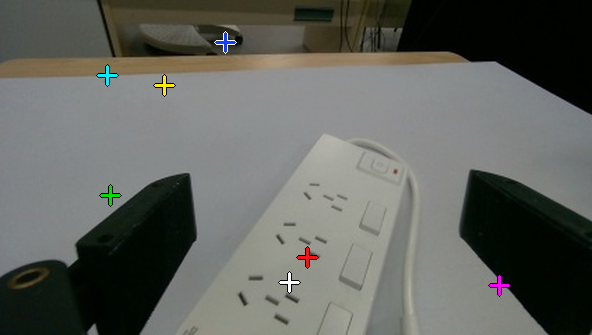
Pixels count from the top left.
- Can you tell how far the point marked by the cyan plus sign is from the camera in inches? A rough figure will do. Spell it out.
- Fourteen inches
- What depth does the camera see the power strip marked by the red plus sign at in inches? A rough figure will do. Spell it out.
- Seven inches
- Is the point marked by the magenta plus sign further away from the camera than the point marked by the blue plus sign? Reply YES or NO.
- NO
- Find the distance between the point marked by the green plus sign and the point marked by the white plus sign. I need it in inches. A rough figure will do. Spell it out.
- Six inches
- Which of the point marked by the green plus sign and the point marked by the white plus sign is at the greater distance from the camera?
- The point marked by the green plus sign
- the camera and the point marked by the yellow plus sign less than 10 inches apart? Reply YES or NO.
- NO
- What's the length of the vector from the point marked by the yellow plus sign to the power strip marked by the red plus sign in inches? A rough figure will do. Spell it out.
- Eleven inches
